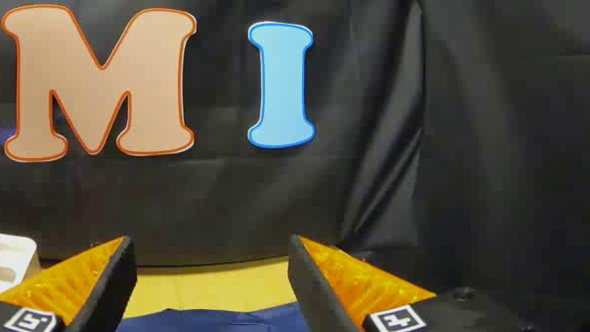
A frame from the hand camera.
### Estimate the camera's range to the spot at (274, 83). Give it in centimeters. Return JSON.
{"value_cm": 64.9}

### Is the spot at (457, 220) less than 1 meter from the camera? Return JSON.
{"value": true}

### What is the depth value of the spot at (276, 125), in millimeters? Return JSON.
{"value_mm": 675}

